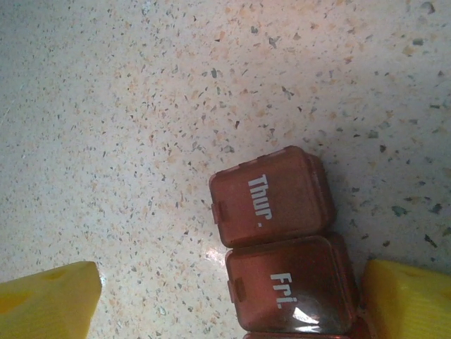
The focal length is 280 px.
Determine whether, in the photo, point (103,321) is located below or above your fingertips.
Below.
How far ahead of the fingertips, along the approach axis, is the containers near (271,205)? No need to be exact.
Around 0.01 m.
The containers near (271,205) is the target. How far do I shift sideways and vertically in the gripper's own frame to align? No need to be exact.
Right 0.01 m, then up 0.02 m.
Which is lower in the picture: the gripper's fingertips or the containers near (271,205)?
The gripper's fingertips.
